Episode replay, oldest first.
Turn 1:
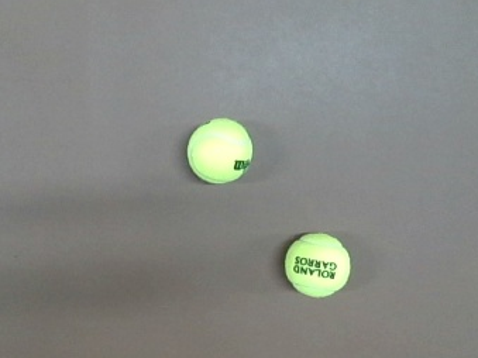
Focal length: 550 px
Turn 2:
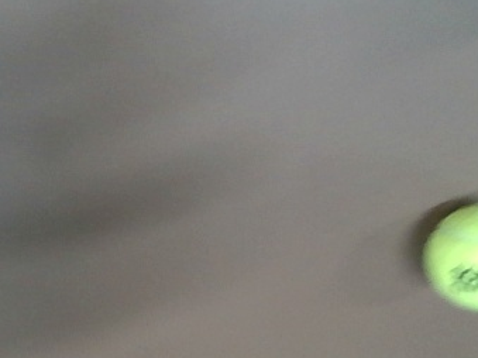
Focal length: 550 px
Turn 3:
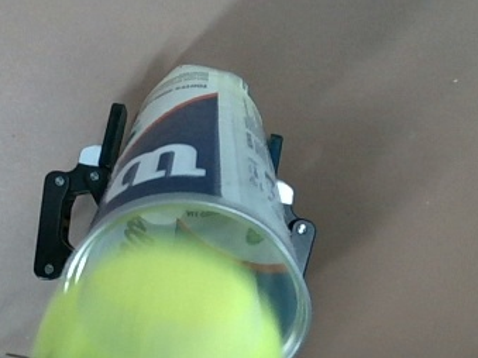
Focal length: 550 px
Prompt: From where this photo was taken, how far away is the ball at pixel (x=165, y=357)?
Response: 14 cm

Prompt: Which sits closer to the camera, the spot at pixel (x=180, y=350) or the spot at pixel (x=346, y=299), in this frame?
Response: the spot at pixel (x=180, y=350)

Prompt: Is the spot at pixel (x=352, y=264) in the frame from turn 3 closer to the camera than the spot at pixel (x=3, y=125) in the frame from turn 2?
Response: no

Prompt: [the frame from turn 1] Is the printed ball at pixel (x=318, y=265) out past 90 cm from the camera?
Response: no

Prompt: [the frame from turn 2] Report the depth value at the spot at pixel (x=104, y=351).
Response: 42 cm

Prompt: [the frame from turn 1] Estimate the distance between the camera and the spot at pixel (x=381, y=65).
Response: 60 cm

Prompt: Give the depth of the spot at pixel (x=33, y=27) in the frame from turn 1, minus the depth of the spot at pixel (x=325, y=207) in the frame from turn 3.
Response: 20 cm

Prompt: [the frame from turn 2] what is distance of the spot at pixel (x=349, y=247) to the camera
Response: 40 cm

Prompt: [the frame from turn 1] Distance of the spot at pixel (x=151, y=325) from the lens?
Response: 63 cm

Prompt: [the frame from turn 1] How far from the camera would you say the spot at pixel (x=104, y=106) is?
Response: 60 cm

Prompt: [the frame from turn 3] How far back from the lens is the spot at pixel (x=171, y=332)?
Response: 14 cm

